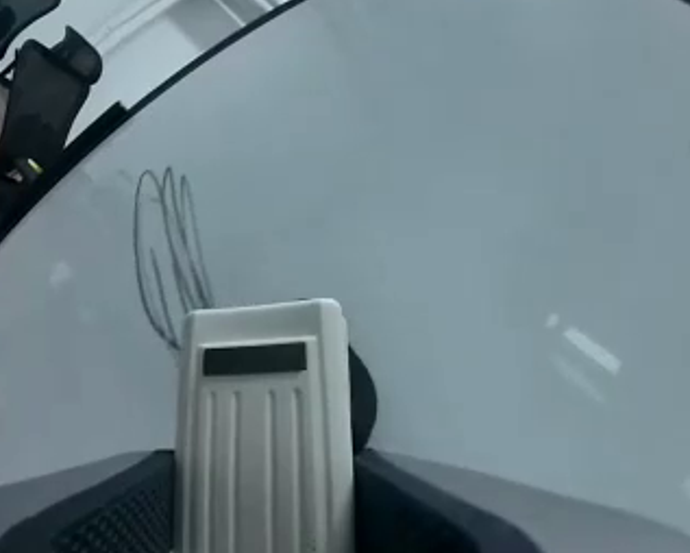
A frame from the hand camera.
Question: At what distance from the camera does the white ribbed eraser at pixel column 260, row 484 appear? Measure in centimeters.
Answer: The depth is 7cm.

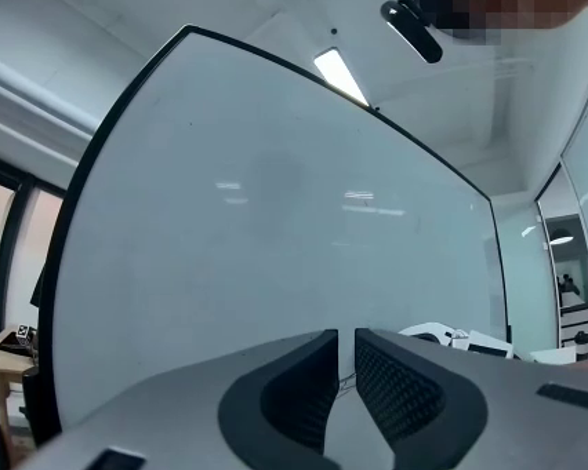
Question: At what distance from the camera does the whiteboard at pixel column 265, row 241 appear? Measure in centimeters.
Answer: The depth is 27cm.

